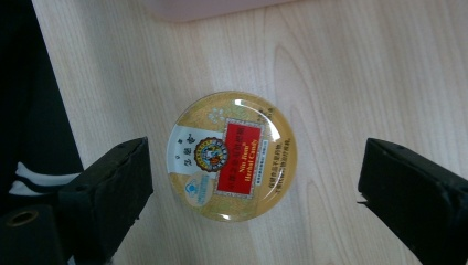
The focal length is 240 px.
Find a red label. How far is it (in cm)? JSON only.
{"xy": [243, 135], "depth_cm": 12.6}
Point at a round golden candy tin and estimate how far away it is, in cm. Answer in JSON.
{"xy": [233, 151], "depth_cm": 12.6}
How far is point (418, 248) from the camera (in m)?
0.07
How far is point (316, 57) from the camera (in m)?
0.15
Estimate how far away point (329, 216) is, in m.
0.16
